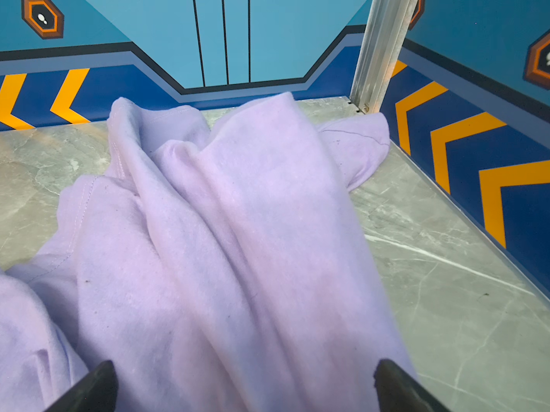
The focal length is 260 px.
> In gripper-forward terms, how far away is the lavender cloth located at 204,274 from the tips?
About 2.5 inches.
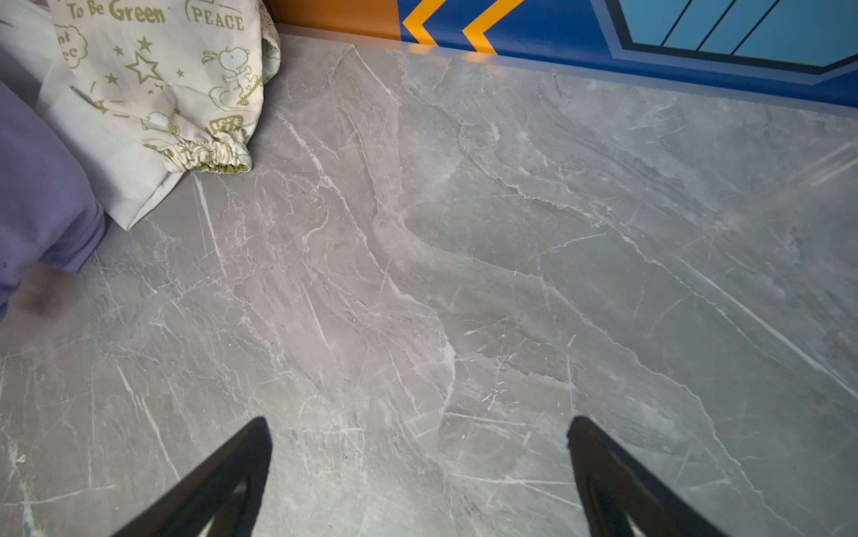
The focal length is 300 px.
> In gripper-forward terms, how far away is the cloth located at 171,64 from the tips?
About 11.4 inches.
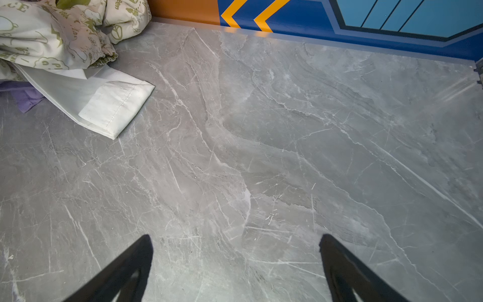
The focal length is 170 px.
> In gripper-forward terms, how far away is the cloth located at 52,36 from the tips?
About 10.3 inches.
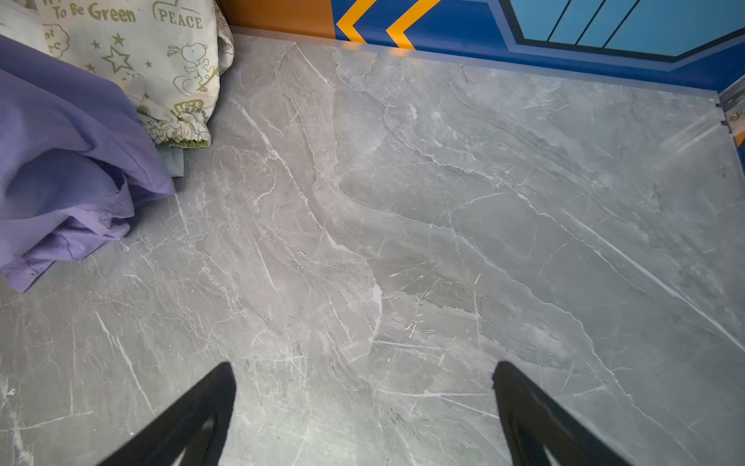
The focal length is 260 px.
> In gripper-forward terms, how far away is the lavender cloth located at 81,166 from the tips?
About 6.5 inches.
